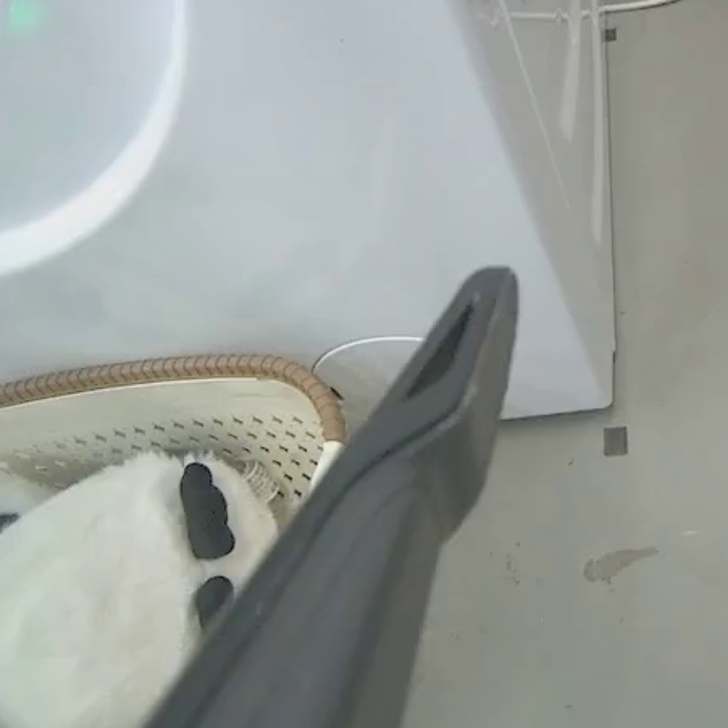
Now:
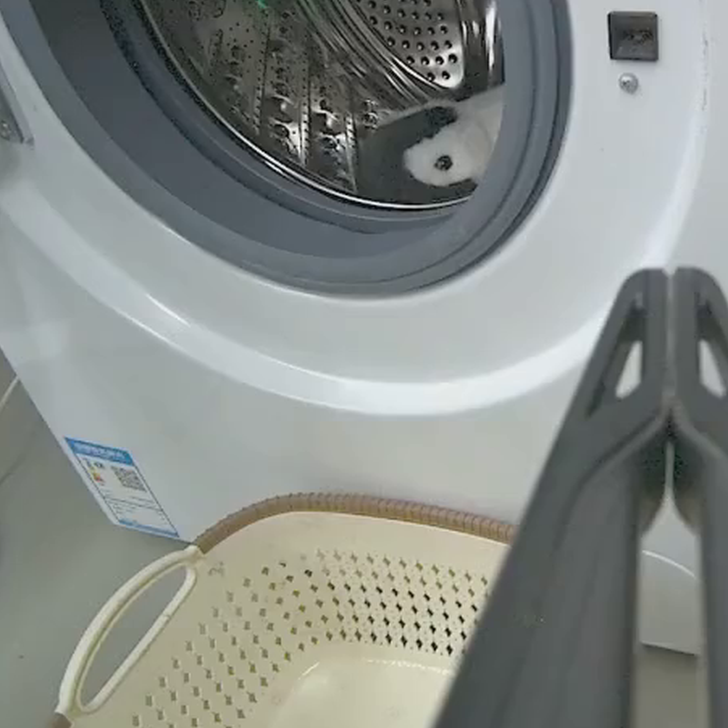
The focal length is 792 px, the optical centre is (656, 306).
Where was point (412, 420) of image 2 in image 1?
[20, 279]
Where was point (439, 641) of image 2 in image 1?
hidden
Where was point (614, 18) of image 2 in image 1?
out of view
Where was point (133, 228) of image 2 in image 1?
out of view
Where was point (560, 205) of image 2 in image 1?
out of view
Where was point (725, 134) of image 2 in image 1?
out of view
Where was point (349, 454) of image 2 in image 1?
out of view
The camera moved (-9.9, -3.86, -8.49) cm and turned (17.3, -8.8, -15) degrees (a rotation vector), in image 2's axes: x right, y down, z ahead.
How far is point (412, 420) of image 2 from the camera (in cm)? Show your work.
Match in image 1: (20, 279)
Lens distortion: too large to triangulate
Estimated depth ≈ 51.9 cm
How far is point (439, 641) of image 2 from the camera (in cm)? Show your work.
Match in image 1: hidden, so can't triangulate
Estimated depth ≈ 60.7 cm
